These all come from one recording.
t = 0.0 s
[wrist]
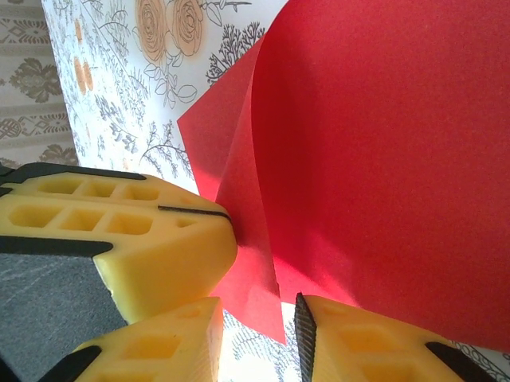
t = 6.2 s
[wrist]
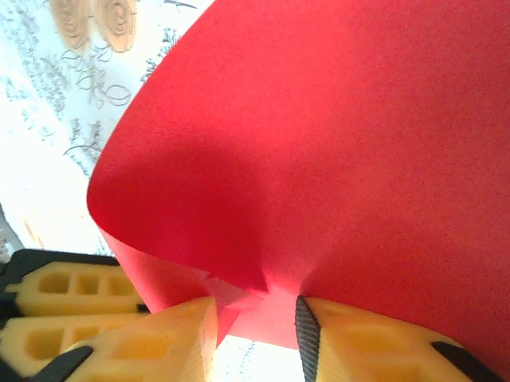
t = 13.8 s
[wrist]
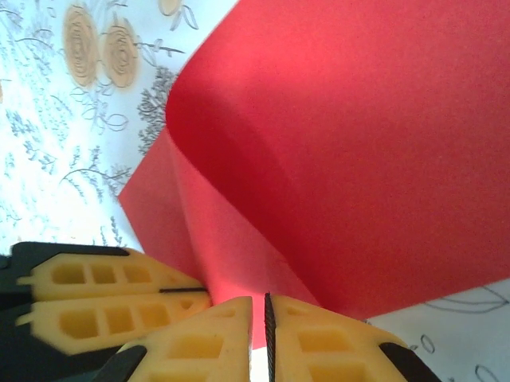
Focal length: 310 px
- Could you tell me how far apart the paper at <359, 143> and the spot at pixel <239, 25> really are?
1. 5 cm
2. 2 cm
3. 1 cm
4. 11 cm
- 1
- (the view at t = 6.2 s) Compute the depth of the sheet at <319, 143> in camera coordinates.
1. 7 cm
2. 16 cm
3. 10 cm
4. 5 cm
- 1
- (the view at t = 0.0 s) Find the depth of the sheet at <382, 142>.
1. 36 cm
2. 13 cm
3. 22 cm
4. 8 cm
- 4
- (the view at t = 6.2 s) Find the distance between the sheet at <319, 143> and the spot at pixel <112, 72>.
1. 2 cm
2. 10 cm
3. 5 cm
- 2
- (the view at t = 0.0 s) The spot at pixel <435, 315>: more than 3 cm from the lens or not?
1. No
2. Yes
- 2
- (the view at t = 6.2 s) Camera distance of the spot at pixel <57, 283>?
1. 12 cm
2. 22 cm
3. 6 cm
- 1
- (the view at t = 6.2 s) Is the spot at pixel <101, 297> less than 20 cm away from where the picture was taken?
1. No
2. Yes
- 2
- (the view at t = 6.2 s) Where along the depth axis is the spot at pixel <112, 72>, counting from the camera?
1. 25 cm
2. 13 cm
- 2
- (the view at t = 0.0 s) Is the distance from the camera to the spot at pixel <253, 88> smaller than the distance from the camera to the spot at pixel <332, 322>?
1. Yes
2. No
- 2
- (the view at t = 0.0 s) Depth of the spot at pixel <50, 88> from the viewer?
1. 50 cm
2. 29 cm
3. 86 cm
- 1
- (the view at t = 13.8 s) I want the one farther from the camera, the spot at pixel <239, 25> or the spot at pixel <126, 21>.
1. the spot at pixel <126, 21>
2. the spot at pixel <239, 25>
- 1
